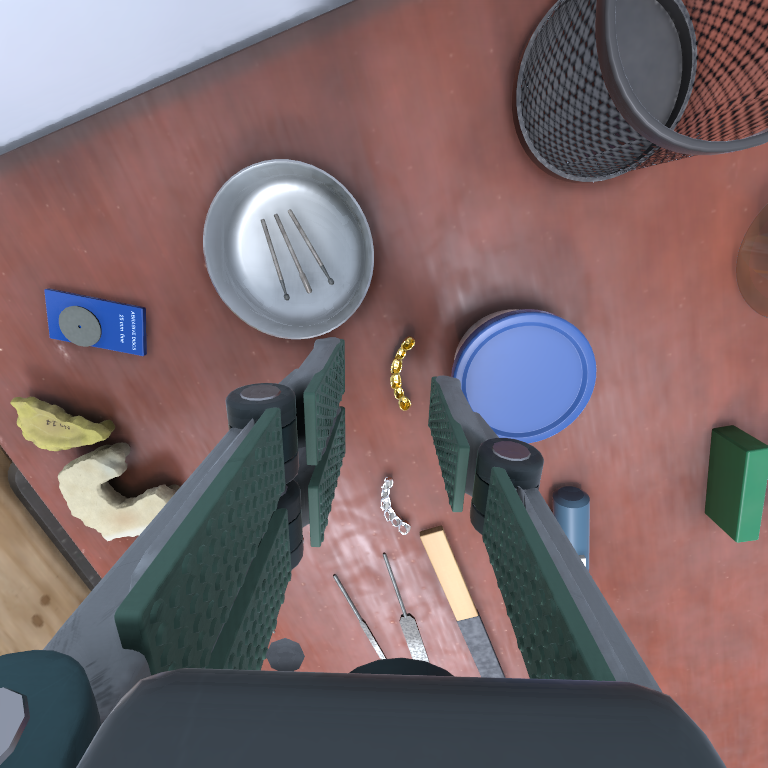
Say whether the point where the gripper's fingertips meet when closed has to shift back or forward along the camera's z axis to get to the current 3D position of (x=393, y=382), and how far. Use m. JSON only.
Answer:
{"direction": "forward", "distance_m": 0.080}

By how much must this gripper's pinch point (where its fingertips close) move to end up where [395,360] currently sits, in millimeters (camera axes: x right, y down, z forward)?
(6, -30, 69)

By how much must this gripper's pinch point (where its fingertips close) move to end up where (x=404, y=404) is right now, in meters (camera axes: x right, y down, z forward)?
(0.012, -0.003, 0.085)

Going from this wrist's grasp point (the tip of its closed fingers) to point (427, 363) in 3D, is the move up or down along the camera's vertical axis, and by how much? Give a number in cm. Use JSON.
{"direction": "up", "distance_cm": 2.9}

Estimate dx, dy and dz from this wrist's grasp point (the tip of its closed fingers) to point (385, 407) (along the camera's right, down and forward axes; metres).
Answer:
(0.000, -0.001, 0.089)

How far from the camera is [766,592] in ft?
1.03

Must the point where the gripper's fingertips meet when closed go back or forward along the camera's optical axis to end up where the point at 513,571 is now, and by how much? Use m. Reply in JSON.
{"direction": "back", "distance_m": 0.079}

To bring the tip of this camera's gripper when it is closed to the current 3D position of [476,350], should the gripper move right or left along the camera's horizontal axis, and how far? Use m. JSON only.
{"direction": "right", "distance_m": 0.047}

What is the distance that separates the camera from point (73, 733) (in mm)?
39

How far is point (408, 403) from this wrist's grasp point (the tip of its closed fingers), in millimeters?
86

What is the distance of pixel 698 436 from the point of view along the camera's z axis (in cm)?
26.6

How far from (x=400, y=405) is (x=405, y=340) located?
0.04 metres

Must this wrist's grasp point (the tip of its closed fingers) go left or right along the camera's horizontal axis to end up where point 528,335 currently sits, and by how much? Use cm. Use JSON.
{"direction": "right", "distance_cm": 7.4}

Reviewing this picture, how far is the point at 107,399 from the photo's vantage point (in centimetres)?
26.8

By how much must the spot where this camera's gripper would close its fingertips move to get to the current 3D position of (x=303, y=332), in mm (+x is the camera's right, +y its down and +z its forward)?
(-47, -45, 54)

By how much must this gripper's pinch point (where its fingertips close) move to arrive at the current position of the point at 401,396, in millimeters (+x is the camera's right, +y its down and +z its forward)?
(10, -8, 81)

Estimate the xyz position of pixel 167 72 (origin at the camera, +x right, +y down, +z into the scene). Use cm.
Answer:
(-11.0, -15.8, 20.5)

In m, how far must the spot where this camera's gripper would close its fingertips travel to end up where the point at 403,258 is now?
0.10
